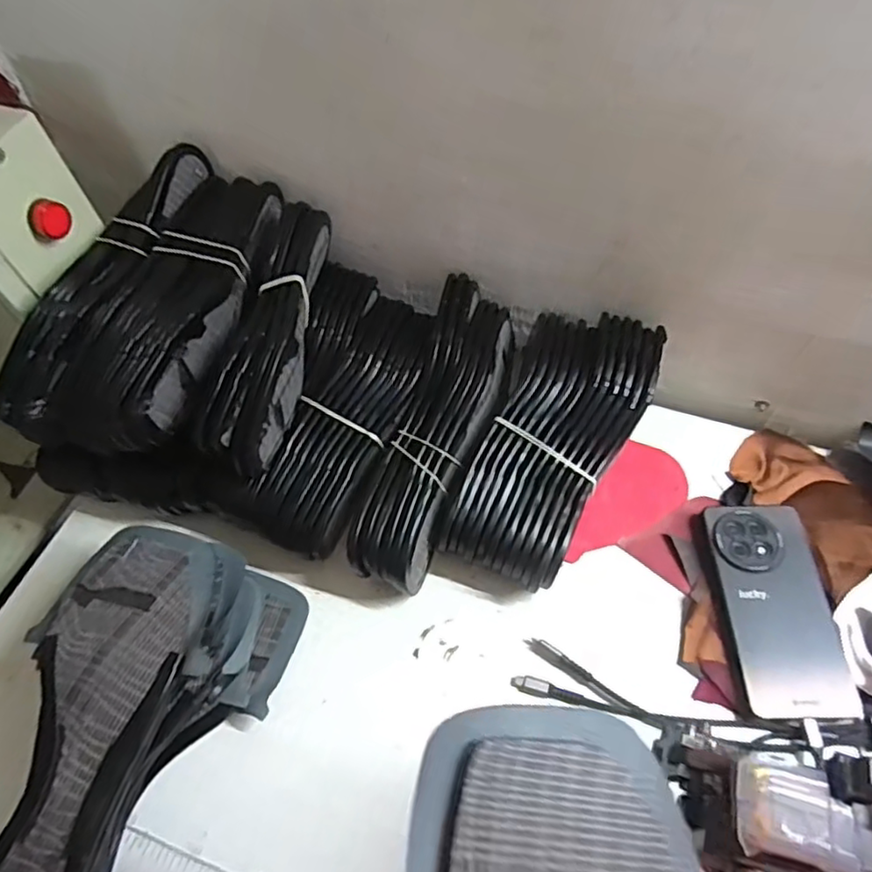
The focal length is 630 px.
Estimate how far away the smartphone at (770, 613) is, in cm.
48.2
